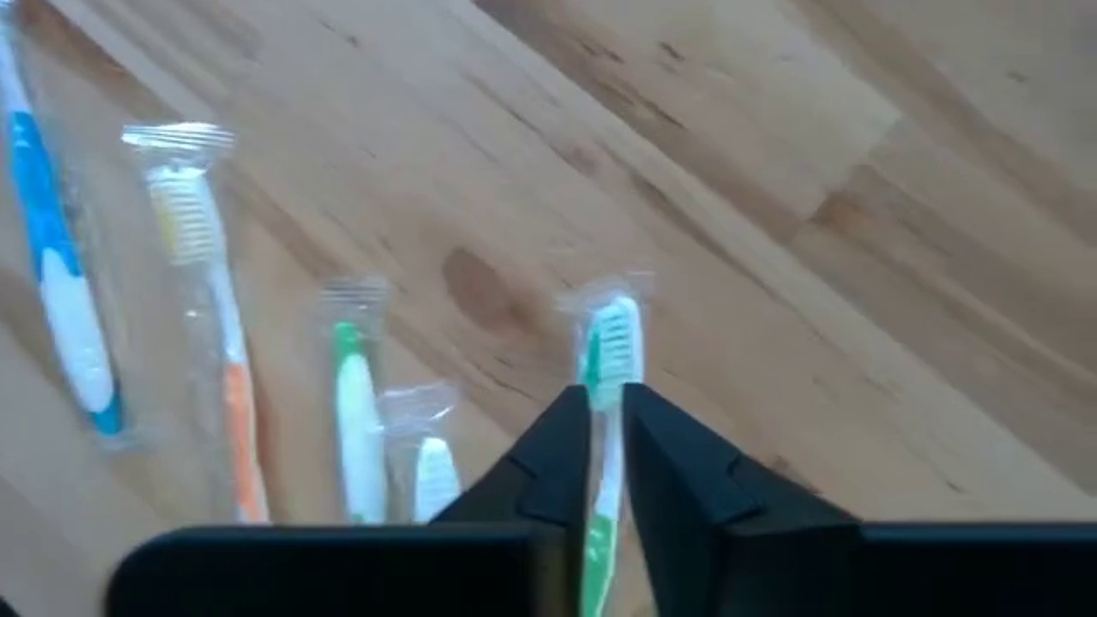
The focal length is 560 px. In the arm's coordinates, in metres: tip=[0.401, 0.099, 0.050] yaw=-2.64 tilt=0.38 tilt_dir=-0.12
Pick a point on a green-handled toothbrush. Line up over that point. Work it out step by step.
Green-handled toothbrush: at (604, 386)
Where the gripper would land: (654, 349)
Error right in the image ≈ -0.013 m
Error up in the image ≈ -0.011 m
Image right, in the arm's axes = (cos(yaw), sin(yaw)) = (cos(-2.64), sin(-2.64)) = (-0.877, -0.481)
Image up, in the arm's axes = (-sin(yaw), cos(yaw)) = (0.481, -0.877)
Move = error right * image right + error up * image up = -0.013 * (-0.877, -0.481) + (-0.011) * (0.481, -0.877) = (0.006, 0.016) m
Target = tip + move = (0.401, 0.099) + (0.006, 0.016) = (0.407, 0.115) m
Length of the move = sqrt(0.006^2 + 0.016^2) = 0.017 m
Already lined up (within 0.02 m)? 0.017 < 0.02, so yes
